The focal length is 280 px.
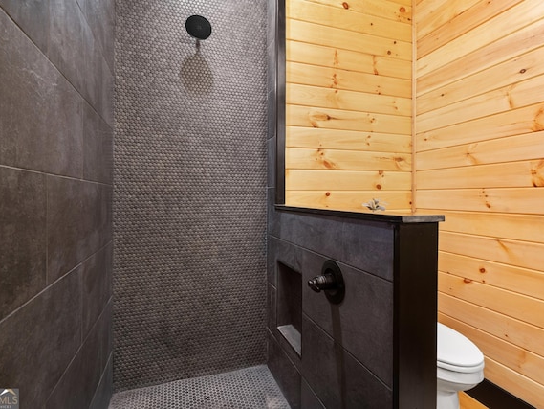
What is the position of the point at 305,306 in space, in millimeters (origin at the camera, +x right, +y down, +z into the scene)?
(162, 500, 1377)

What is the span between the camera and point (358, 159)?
1935 millimetres

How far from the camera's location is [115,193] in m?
1.61

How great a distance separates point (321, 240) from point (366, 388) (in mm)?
547

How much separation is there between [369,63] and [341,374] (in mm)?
1891

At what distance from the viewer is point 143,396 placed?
1.60 meters

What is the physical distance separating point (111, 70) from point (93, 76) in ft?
1.27

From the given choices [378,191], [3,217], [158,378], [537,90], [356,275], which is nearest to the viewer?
[3,217]

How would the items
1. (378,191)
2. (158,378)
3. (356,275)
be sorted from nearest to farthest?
(356,275), (158,378), (378,191)

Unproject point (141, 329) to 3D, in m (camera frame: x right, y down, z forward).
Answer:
(-0.79, 0.75, 1.66)

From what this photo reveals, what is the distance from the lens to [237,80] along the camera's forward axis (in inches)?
72.8

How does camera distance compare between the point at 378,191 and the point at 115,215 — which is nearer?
the point at 115,215

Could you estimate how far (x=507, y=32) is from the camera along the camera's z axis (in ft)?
4.96

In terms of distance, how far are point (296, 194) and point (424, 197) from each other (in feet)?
3.11

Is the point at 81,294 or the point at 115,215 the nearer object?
the point at 81,294

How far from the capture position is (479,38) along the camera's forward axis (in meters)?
1.66

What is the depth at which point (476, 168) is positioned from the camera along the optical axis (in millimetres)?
1656

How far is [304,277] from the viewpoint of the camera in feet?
4.54

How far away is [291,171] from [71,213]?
1157mm

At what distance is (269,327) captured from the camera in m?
1.87

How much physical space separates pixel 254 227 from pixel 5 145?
55.7 inches

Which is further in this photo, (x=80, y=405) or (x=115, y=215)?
(x=115, y=215)

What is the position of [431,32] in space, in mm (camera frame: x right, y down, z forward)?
(1095, -1185, 1962)
